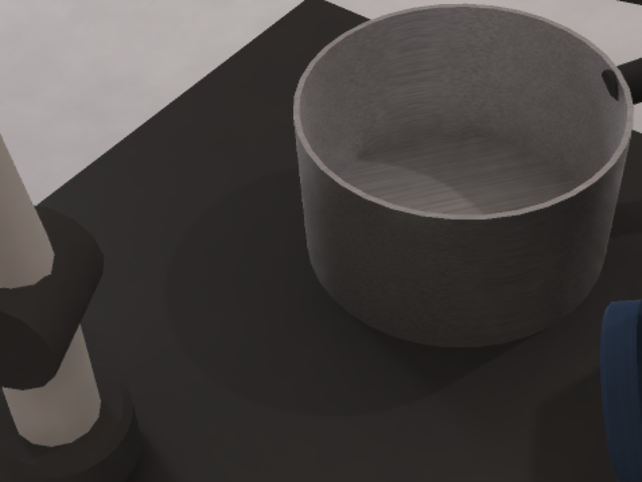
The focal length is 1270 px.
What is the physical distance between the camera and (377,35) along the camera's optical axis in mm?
706

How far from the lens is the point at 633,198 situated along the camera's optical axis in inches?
28.73

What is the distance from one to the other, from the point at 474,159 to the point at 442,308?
0.474ft

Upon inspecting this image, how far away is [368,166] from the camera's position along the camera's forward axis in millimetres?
752

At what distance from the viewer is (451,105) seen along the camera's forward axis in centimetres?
75.2

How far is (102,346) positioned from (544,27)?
29.3cm

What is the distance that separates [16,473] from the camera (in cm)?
57.7

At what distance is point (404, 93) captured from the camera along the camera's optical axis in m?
0.741

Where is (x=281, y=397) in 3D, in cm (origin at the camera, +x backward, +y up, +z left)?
(-64.0, -7.9, 2.0)

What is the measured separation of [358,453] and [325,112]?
0.643ft

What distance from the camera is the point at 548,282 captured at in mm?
636

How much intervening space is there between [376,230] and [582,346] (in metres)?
0.129

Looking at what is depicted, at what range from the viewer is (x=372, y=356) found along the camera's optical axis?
0.656 m

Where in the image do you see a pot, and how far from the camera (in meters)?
(467,151), 0.758 meters

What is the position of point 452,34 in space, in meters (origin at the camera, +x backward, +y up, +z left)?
(-0.718, 0.116, -0.074)
